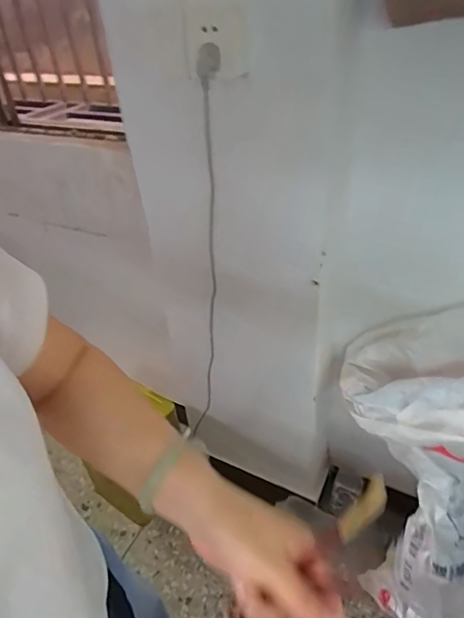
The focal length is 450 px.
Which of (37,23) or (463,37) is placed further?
(37,23)

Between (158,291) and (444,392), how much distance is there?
78.2cm

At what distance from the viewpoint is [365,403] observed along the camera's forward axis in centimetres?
94.3

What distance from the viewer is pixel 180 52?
2.231 feet

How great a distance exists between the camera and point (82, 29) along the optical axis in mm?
1564

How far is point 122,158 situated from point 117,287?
388 millimetres

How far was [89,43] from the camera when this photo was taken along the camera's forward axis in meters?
1.57

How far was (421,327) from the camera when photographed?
0.95 m

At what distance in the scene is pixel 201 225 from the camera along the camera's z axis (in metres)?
0.90

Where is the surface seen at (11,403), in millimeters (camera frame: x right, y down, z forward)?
(-138, 59, 284)

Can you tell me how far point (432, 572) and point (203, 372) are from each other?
2.440 feet

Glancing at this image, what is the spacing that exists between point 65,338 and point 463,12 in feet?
2.15

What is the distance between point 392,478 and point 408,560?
0.28 m

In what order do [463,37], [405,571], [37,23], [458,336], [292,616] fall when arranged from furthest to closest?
[37,23] > [405,571] > [458,336] > [463,37] > [292,616]

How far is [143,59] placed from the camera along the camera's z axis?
73.4 cm

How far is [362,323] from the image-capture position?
1045 millimetres

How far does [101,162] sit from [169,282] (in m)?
0.35

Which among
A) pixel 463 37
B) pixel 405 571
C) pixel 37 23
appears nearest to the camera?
pixel 463 37

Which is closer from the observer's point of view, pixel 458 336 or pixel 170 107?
pixel 170 107

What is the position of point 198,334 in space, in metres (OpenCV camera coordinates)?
(-0.097, 0.073, 1.301)

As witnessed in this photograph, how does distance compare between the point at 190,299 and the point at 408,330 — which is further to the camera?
the point at 190,299

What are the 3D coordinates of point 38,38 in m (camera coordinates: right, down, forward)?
(-0.701, -0.981, 1.639)

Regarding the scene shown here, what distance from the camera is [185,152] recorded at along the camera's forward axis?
2.623 ft
